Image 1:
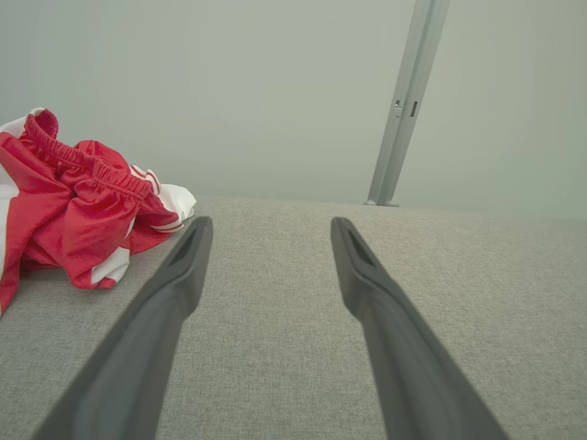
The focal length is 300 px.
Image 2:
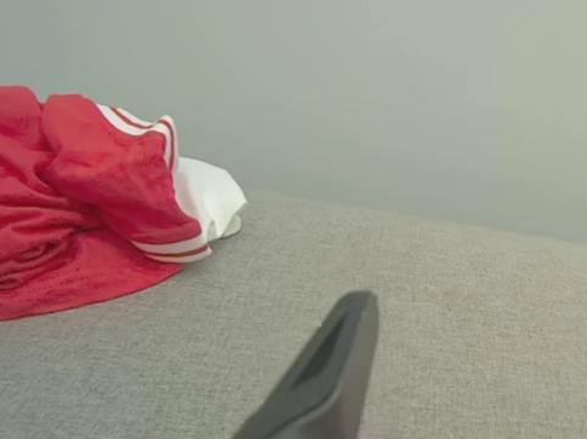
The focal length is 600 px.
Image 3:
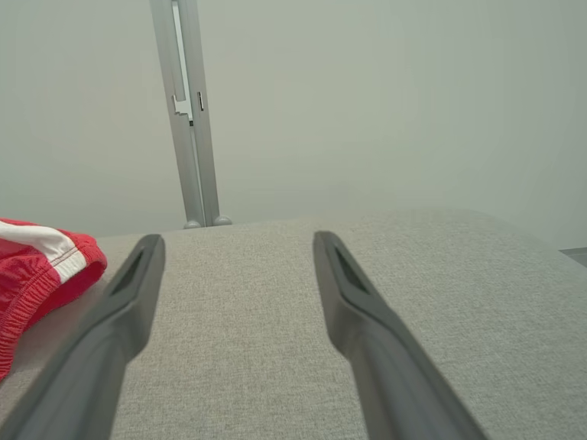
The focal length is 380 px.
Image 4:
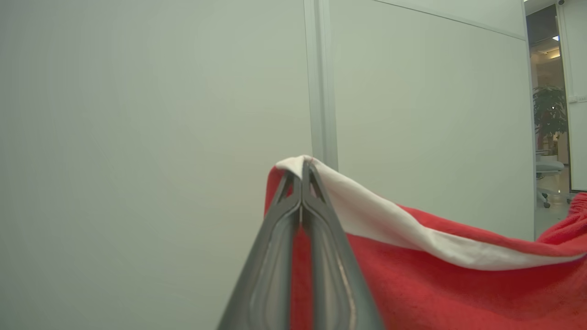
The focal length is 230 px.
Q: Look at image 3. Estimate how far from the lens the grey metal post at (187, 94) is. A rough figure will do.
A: It's roughly 0.68 m from the lens.
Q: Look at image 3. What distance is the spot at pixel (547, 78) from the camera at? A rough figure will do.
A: Maybe 0.79 m.
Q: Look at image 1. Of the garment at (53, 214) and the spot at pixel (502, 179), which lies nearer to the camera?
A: Should be the garment at (53, 214).
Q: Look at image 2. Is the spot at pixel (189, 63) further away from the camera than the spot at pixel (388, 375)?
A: yes
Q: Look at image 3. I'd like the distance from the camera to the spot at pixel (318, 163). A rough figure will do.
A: Roughly 0.79 m from the viewpoint.
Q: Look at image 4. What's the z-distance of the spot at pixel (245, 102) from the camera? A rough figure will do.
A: Roughly 0.49 m from the viewpoint.
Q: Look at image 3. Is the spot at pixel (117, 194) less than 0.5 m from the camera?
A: no
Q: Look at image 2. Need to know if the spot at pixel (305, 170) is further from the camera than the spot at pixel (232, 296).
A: yes
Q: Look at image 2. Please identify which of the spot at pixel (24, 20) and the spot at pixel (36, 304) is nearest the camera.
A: the spot at pixel (36, 304)
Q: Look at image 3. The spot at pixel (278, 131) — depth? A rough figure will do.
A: I'd estimate 0.75 m.
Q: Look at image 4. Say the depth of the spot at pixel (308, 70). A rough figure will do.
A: It's roughly 0.55 m from the lens.
